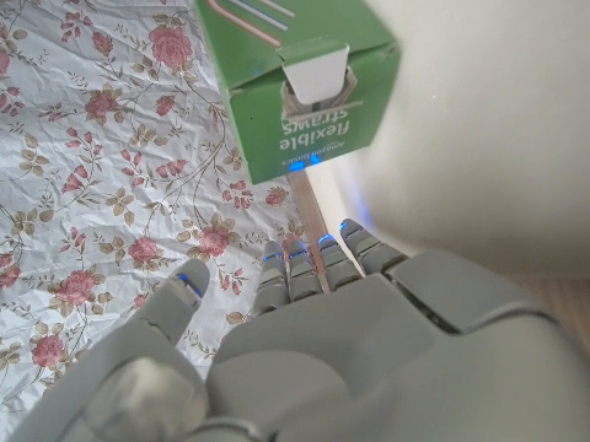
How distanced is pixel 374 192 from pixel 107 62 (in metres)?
0.638

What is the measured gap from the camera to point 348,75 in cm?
9.7

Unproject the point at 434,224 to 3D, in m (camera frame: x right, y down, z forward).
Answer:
(0.057, 0.001, 0.111)

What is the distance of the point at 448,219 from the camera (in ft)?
0.337

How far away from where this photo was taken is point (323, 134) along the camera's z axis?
115 millimetres

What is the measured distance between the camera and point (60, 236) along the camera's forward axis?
0.490m

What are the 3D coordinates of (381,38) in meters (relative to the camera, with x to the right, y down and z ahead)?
(0.031, -0.059, 0.099)

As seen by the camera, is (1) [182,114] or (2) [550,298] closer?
(2) [550,298]

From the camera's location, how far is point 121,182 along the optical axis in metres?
0.515

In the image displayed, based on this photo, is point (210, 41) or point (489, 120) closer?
point (489, 120)

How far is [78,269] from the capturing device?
0.483m

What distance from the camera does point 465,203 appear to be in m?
0.092

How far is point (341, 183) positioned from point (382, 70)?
0.098 meters

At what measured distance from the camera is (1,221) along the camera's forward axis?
0.486m

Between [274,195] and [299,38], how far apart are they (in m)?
0.451

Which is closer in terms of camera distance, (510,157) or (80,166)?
(510,157)

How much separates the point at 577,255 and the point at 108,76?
70.1cm
